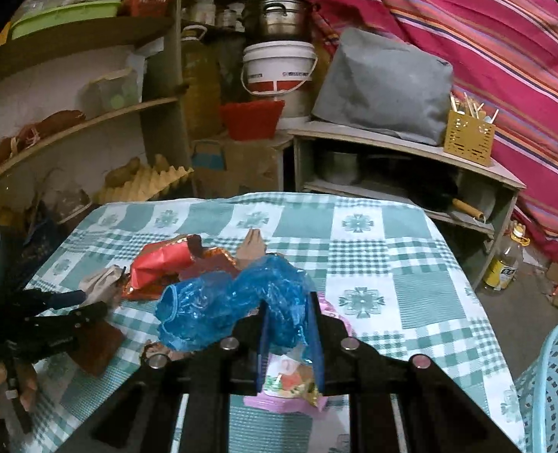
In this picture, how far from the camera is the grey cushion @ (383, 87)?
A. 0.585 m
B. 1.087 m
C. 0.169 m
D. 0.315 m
A.
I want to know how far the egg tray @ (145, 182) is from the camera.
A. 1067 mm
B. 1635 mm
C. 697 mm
C.
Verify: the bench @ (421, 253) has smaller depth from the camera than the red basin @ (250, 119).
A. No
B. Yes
B.
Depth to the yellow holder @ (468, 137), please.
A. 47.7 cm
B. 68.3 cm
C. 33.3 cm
A.
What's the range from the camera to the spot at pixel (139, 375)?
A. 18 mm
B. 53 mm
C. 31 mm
B.
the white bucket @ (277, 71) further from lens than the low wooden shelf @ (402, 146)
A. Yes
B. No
A.
